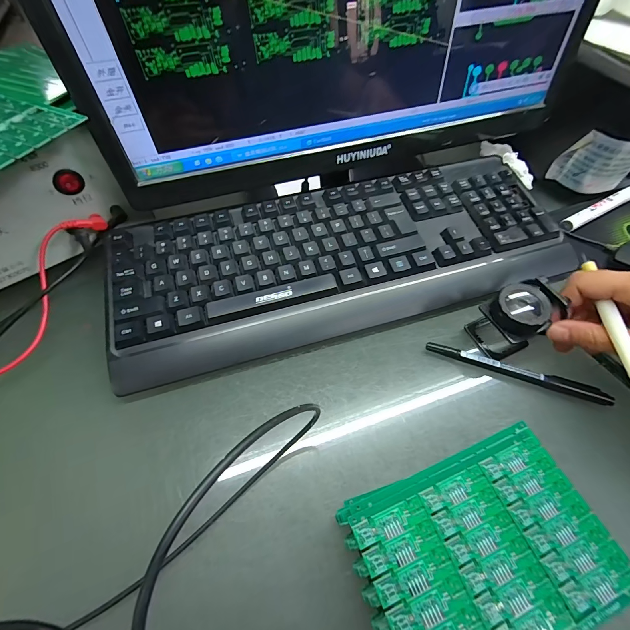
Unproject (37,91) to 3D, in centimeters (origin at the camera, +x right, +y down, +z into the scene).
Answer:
(-21.1, -16.9, 24.2)

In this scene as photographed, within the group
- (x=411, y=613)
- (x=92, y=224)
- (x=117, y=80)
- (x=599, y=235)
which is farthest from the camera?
(x=599, y=235)

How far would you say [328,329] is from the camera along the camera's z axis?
286 millimetres

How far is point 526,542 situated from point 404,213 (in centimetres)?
27.3

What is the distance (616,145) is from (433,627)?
1.482 feet

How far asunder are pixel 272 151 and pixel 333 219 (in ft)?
0.270

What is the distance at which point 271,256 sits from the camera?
29.2 cm

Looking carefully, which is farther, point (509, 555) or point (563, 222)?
point (563, 222)

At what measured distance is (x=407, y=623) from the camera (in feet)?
0.522

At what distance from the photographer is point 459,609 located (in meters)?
0.162

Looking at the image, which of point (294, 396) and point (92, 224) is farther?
point (92, 224)

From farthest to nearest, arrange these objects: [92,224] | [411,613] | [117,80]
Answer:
[92,224] → [117,80] → [411,613]

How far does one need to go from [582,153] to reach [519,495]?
0.370 meters

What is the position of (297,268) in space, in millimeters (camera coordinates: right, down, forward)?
(-16, -42, 287)

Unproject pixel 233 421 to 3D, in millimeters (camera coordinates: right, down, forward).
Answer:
(-63, 82, 247)

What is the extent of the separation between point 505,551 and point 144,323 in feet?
0.931

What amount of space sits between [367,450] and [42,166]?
34.4 centimetres

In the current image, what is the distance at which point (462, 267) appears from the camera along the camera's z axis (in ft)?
0.993

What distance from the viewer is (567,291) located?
247 mm

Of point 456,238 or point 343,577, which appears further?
point 456,238

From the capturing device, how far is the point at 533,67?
12.20 inches

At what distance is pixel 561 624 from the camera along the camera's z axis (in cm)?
15.9

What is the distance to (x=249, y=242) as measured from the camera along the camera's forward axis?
29.9 centimetres
